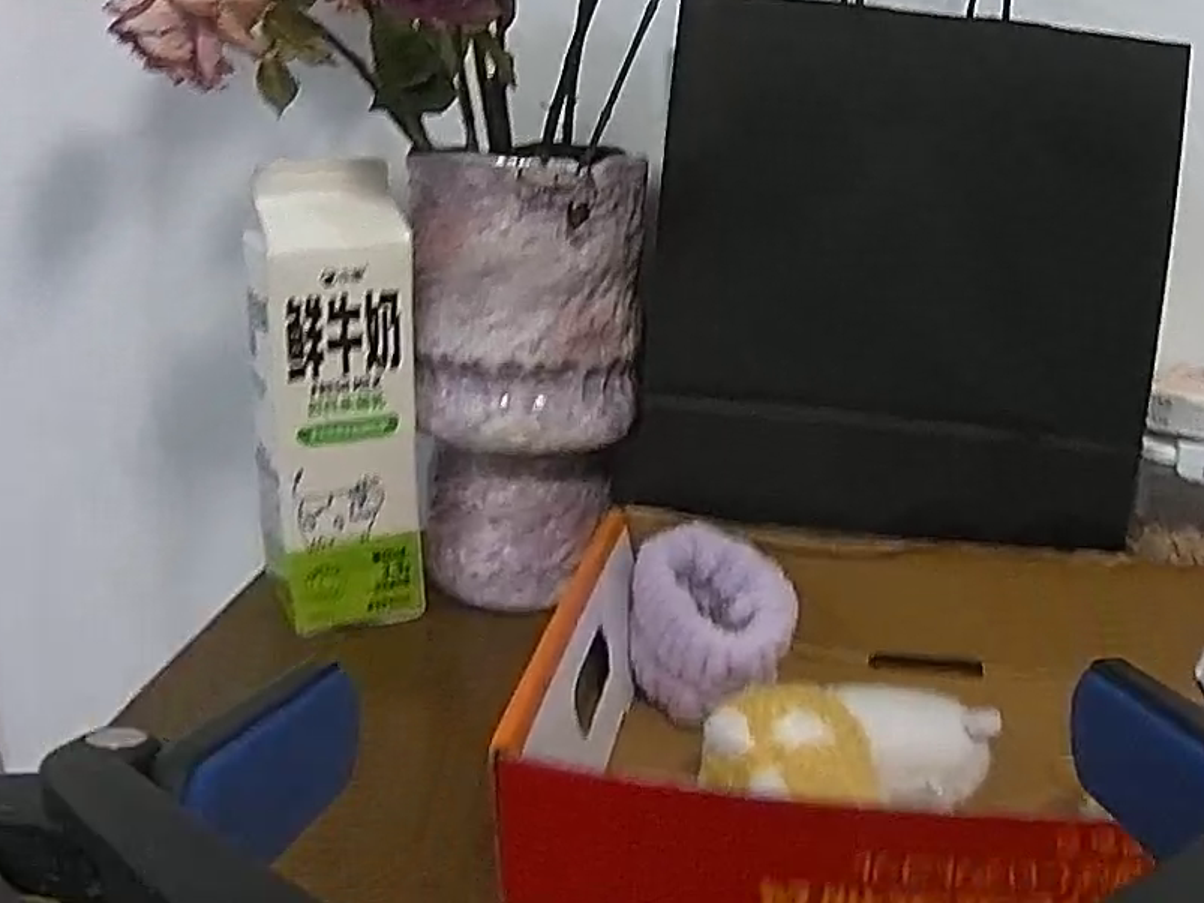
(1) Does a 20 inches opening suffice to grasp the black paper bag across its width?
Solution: Yes
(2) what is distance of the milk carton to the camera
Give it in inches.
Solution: Around 19.9 inches
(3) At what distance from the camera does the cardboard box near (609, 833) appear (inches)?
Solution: Around 13.4 inches
